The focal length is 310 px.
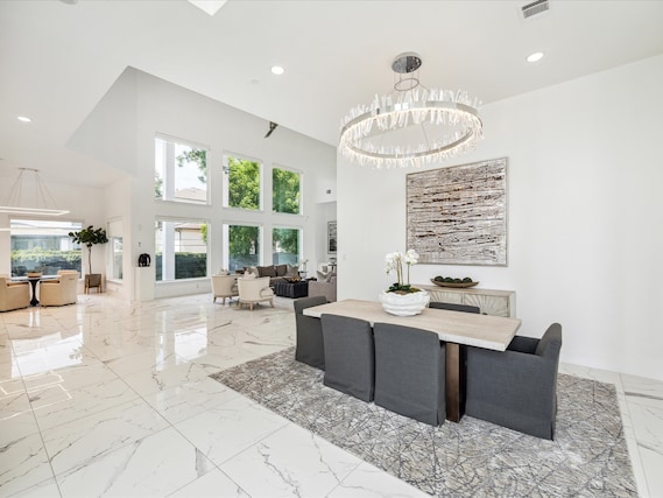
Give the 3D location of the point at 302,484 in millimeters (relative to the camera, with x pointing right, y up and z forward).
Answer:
(-176, -1400, 1842)

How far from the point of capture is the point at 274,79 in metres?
3.64

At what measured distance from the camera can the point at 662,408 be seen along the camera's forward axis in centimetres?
268

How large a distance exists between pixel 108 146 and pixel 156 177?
5.16ft

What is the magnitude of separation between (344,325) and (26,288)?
8.36 metres

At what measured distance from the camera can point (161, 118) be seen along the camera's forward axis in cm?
838

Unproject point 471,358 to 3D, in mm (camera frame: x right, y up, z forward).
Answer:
(1135, -892, 2543)

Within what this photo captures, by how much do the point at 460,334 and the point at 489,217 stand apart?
235 cm

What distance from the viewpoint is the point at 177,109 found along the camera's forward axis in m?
8.71

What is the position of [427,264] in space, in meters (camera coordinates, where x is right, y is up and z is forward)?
(1.43, -0.23, 4.69)

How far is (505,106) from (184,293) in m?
8.89

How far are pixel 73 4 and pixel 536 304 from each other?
5.52 m

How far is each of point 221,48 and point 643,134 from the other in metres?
4.42

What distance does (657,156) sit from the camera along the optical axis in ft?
10.6

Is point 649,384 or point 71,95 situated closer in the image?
point 649,384

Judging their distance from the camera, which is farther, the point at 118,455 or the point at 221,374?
the point at 221,374

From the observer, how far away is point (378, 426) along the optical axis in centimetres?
243

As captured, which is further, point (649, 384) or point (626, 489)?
point (649, 384)

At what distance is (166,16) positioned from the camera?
2.61 m

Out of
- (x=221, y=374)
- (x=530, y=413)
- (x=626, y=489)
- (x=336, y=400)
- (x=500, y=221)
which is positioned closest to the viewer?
(x=626, y=489)

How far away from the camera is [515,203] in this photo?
401 cm

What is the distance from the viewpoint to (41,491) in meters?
1.78

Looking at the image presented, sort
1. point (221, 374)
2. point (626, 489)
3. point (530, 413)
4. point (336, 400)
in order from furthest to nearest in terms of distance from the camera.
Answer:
point (221, 374), point (336, 400), point (530, 413), point (626, 489)
